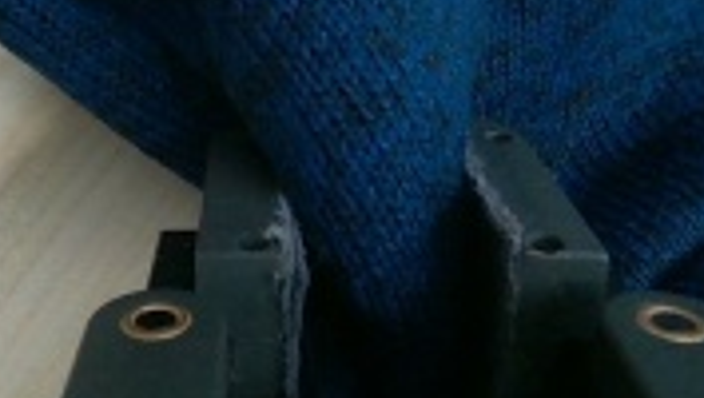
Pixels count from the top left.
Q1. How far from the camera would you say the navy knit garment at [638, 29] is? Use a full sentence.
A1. The scene depth at the navy knit garment at [638, 29] is 125 mm.

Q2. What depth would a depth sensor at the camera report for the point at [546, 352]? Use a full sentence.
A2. The point at [546, 352] lies at roughly 80 mm from the camera.

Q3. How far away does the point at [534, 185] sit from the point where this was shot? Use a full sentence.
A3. The depth of the point at [534, 185] is 88 mm.

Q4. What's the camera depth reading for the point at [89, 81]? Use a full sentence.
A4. The distance between the lens and the point at [89, 81] is 92 mm.

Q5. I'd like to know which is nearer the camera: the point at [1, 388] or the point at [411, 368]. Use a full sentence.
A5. Between the point at [1, 388] and the point at [411, 368], the lens is nearest to the point at [411, 368].

